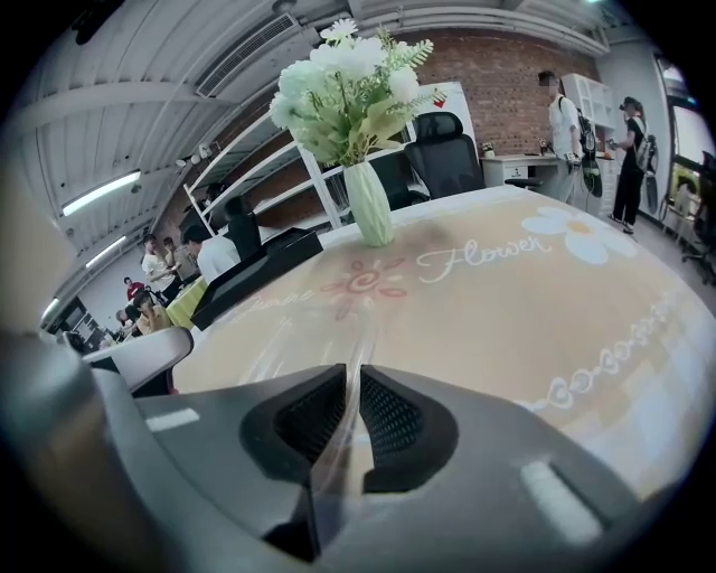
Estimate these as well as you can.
**How wide do my fingers need to spread to hold the pale green vase seen at (368, 204)?**
5.5cm

**How far does the camera sit from the pale green vase seen at (368, 204)?**
22.1cm

